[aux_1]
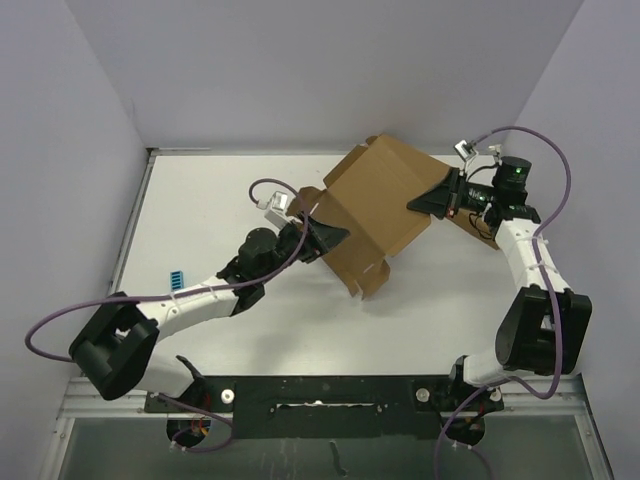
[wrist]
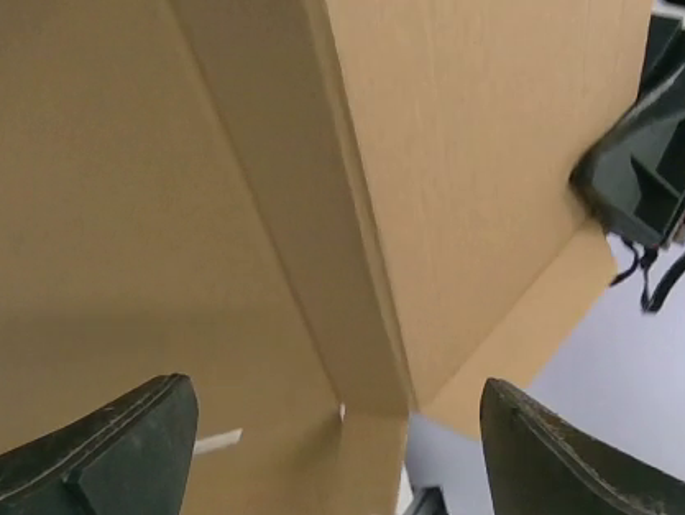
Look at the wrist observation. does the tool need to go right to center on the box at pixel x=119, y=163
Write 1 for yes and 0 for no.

0

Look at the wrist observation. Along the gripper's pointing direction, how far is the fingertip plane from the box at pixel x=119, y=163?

0.044 meters.

